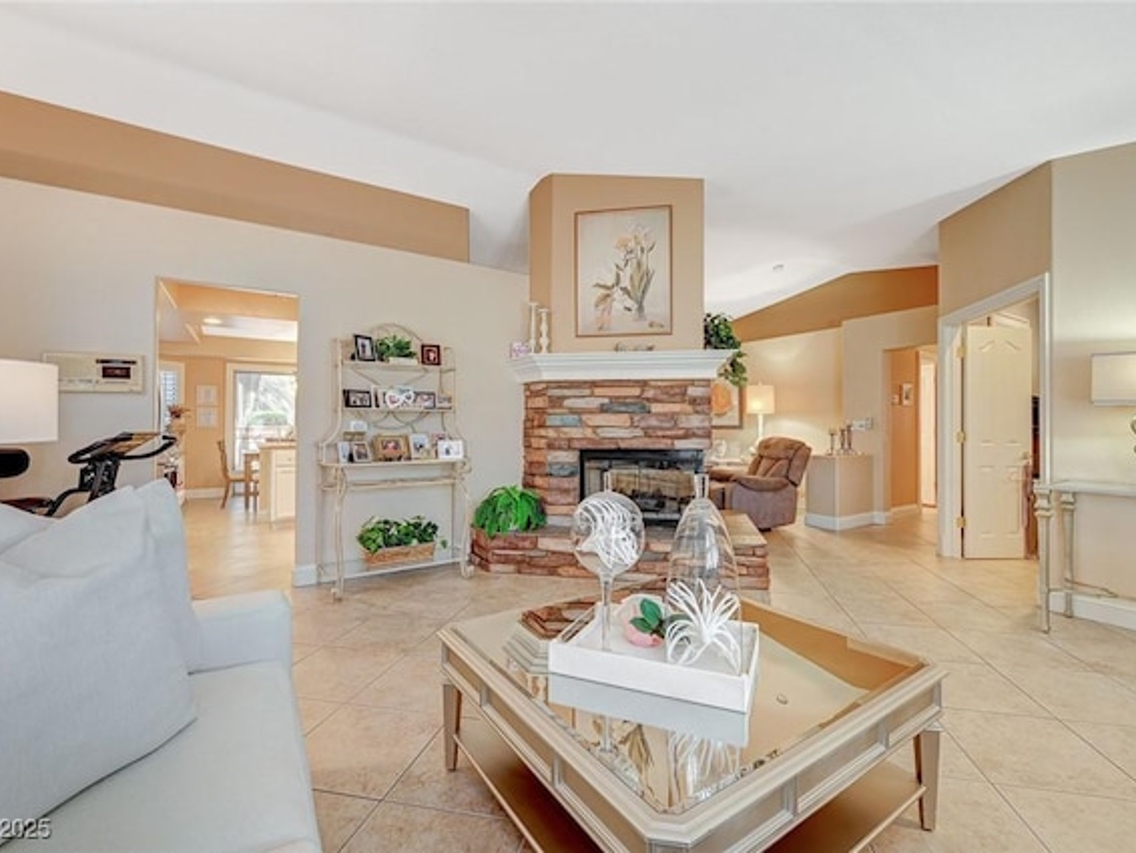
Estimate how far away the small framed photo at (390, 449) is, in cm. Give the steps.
Edge pixels: (370, 447), (409, 447)
Physical size ≈ 28.2 cm
Size in the image = 409 - 370 = 39 px
Focal length ≈ 540 px
Depth = focal length * physical size / size in the image = 540 * 28.2 / 39 = 390.5 cm
